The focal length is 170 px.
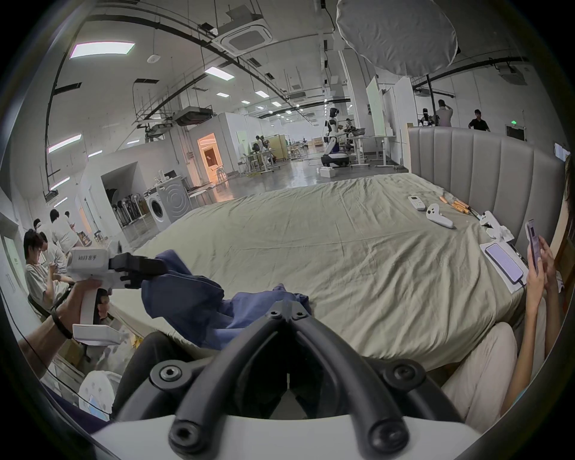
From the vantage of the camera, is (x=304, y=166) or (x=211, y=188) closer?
(x=304, y=166)

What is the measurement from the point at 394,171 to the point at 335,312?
3.582 meters

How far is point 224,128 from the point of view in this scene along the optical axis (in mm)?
6118

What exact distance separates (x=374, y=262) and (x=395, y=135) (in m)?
3.899

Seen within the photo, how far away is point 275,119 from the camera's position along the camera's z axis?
21.211ft

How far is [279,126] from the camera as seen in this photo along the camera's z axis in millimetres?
6559

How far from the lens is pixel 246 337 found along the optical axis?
0.069 metres

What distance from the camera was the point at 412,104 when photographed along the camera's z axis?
64.68 inches

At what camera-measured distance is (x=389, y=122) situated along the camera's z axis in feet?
9.662

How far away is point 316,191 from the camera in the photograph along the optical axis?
41.29 inches

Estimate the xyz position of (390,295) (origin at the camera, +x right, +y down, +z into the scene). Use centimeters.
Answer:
(22.5, 14.3, 31.0)

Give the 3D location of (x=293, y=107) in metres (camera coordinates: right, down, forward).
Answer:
(0.240, -5.265, 6.070)

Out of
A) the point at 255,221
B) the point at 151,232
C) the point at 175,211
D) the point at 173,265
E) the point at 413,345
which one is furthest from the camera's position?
the point at 151,232

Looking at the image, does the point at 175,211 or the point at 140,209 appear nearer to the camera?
the point at 175,211

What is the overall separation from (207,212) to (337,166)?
3.623 metres

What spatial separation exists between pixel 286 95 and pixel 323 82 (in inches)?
69.48

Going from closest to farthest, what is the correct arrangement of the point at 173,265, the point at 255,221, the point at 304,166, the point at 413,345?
the point at 413,345 → the point at 173,265 → the point at 255,221 → the point at 304,166

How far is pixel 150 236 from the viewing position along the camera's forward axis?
2729 mm

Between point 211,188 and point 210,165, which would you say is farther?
point 210,165

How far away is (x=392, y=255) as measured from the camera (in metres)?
0.415

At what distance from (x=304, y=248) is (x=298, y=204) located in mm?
409

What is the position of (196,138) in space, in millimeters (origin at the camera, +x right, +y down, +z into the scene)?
(-4289, -4311, 6542)

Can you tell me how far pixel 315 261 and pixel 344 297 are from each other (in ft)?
0.507
